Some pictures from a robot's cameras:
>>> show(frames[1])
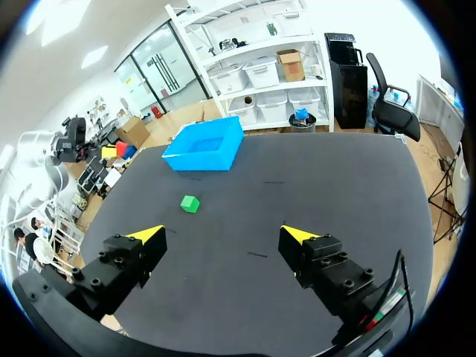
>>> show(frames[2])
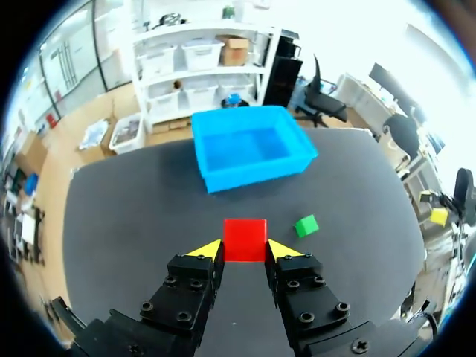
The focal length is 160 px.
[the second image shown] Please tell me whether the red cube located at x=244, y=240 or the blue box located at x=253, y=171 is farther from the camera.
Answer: That would be the blue box.
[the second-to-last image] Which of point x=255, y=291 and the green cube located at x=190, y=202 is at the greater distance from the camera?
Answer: Looks like the green cube located at x=190, y=202.
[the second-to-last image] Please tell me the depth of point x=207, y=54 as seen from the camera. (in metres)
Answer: Point x=207, y=54 sits about 2.381 m away.
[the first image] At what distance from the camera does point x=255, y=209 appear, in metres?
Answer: Somewhere near 0.311 m.
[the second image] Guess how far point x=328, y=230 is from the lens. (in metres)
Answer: Approximately 0.287 m.
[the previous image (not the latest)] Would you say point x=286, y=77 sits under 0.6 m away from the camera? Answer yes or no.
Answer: No.
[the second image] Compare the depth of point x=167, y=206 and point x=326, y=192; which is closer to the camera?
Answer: The nearer one is point x=167, y=206.
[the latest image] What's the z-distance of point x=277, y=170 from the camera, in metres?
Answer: Approximately 0.302 m.
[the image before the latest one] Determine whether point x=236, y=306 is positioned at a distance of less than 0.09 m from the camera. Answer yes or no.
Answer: No.
